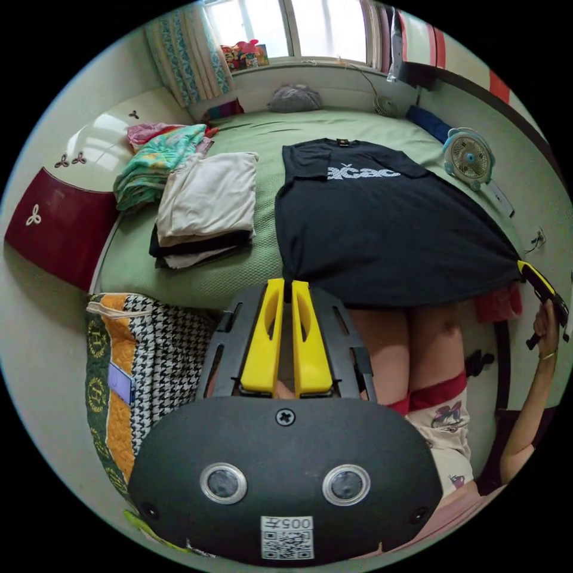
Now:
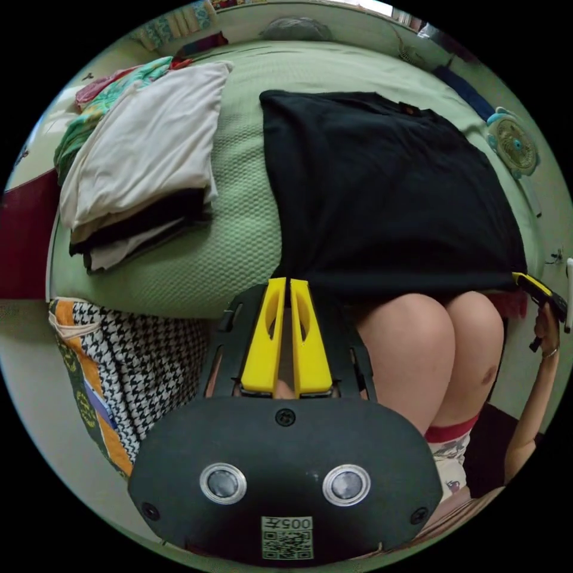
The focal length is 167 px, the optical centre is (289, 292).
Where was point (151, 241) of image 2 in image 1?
[214, 256]
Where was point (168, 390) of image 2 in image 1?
[189, 383]
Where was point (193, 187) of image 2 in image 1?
[245, 229]
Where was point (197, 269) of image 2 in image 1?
[242, 272]
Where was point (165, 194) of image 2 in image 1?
[231, 231]
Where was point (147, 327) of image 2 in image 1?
[184, 327]
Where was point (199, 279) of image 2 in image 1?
[242, 277]
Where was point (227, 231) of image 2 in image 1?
[260, 254]
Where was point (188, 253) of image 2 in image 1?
[237, 264]
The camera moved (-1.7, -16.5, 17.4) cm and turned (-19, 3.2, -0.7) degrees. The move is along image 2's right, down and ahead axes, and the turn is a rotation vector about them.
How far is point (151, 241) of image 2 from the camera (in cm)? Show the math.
Match in image 1: (214, 256)
Lens distortion: too large to triangulate
Estimated depth ≈ 21.0 cm
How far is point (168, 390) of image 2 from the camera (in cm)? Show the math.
Match in image 1: (189, 383)
Lens distortion: too large to triangulate
Estimated depth ≈ 41.6 cm
